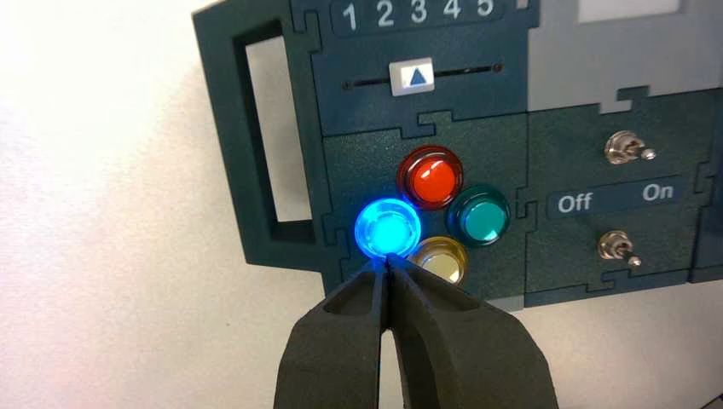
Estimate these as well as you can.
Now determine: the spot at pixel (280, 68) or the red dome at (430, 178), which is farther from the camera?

For the spot at pixel (280, 68) versus the red dome at (430, 178), the deeper object is the spot at pixel (280, 68).

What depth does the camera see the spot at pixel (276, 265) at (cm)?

The spot at pixel (276, 265) has a depth from the camera of 18.7 centimeters.

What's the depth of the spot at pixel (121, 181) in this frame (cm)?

The distance between the lens and the spot at pixel (121, 181) is 25.5 centimeters.

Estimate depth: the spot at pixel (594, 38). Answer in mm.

The estimated depth of the spot at pixel (594, 38) from the camera is 169 millimeters.

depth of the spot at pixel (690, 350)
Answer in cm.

In this image, the depth of the spot at pixel (690, 350) is roughly 33.8 centimeters.

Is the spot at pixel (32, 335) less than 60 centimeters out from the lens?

yes

